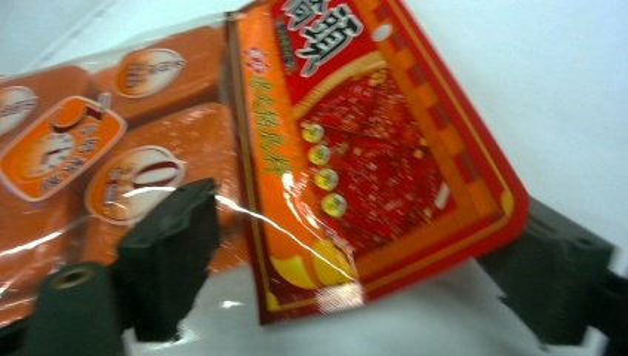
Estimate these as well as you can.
Query: The pack at pixel (356,149) from the surface at (348,233), distance in m? Round it.
Result: ~0.03 m
Query: Where along the depth axis is the pack at pixel (356,149), counting from the camera in m? Round it.
Result: ~0.12 m
Query: What is the Euclidean distance between the surface at (501,155) and the surface at (603,70) in m? Round it.
Result: ~0.08 m
Query: distance camera the surface at (58,233)
(in m) Round it.
Result: ~0.12 m
